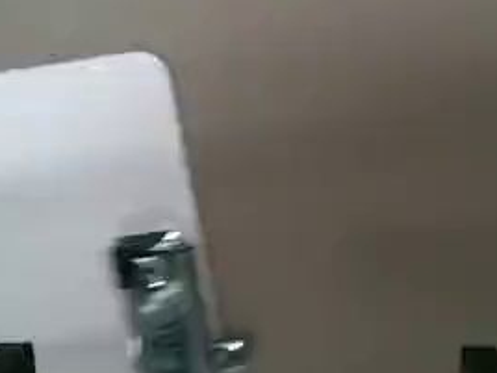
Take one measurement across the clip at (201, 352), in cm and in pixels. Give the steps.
Actual span ~ 4.2 cm
Edges: (134, 367), (248, 343)
Span in the image = sqrt((248 - 134)**2 + (367 - 343)**2) = 116 px
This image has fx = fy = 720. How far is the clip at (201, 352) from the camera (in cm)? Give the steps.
Distance = focal length * actual span / span in the image = 720 * 4.2 / 116 = 26.1 cm
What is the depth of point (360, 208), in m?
0.25
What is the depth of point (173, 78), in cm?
24.0
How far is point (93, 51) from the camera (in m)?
0.24
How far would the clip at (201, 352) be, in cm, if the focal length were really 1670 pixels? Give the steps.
Distance = focal length * actual span / span in the image = 1670 * 4.2 / 116 = 60.5 cm
